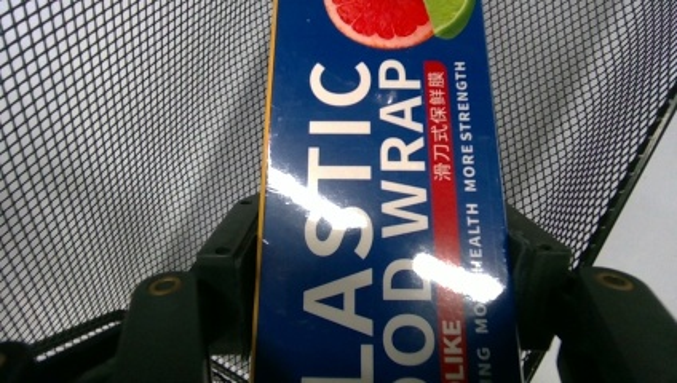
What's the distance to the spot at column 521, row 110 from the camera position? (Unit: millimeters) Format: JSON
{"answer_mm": 170}
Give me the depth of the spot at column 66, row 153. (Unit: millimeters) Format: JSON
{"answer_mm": 215}
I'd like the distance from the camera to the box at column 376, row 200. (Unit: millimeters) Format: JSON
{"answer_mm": 79}
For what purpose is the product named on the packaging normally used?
Covering and preserving food.
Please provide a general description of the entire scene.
A glossy blue box printed with large white lettering and pictures of cut citrus fruit is positioned between two black gripper jaws. Behind it is black mesh with a dark edge, and a plain pale surface is visible at the right. Bright reflections of light appear on the face of the box.
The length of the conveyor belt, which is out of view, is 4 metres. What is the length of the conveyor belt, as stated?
4 metres.
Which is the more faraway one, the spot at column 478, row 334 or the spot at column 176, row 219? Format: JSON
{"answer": "spot at column 176, row 219"}
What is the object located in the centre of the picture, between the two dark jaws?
A box of plastic food wrap.
